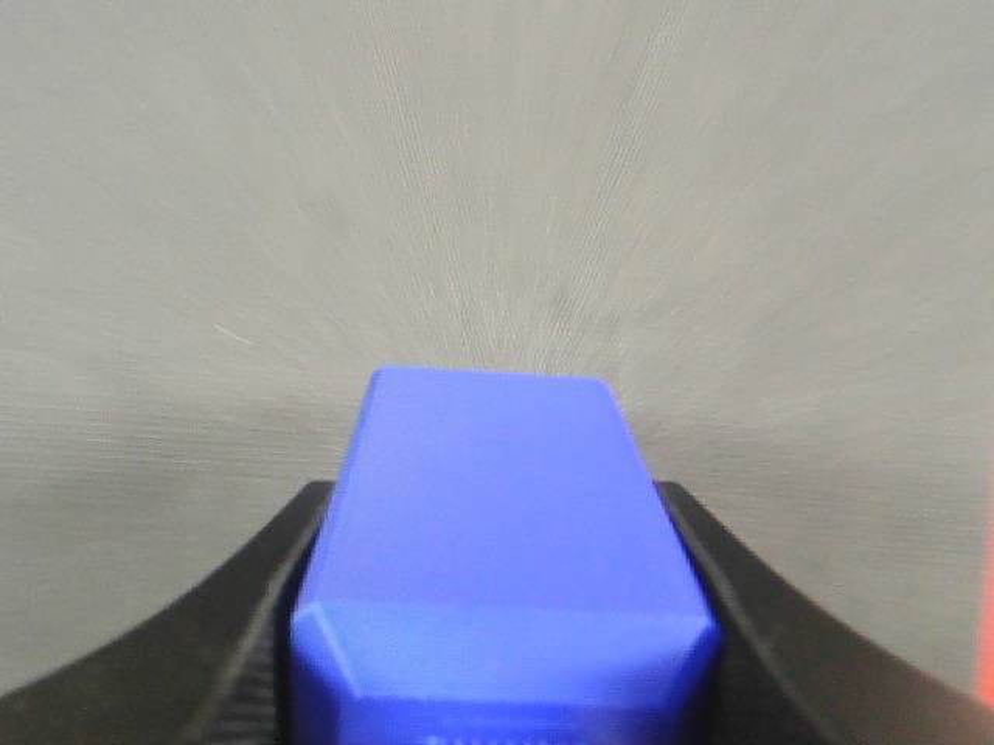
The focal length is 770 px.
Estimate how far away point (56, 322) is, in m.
0.279
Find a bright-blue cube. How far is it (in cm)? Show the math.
Position in the image: (502, 593)
Edges: (312, 556), (687, 556)
Apparent size = 687 − 312 = 375 px
Actual size ≈ 4.3 cm
Distance = focal length × actual size ÷ apparent size = 770 × 4.3 ÷ 375 = 8.8 cm
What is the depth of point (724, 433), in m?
0.287
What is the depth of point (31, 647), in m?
0.276
